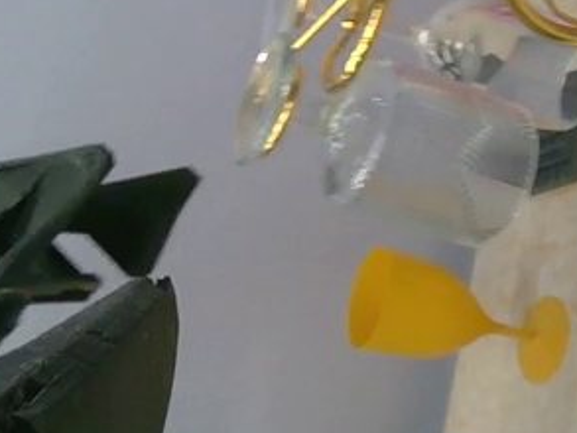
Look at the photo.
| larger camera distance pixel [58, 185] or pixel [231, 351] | pixel [231, 351] |
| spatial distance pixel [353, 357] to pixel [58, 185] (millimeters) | 508 |
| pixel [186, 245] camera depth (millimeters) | 856 |
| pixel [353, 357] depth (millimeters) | 893 |
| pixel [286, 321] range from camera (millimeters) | 876 |
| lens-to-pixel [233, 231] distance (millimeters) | 870 |
